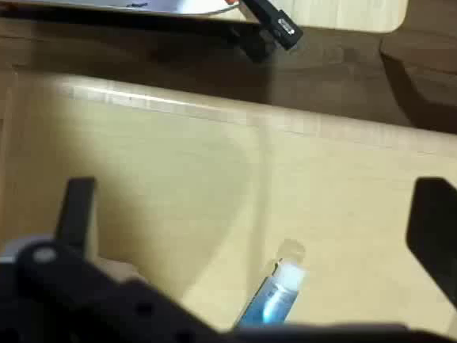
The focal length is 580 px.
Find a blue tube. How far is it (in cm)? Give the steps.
Pixel: (272, 295)
Endpoints: (261, 281), (295, 301)
Size in pixels = √((295 − 261)² + (301 − 281)²) = 39 px
Real size ≈ 4.4 cm
Depth = focal length × real size ÷ size in pixels = 580 × 4.4 ÷ 39 = 65.4 cm
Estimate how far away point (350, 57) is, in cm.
135.7
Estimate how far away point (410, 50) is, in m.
1.278
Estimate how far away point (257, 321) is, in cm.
67.2
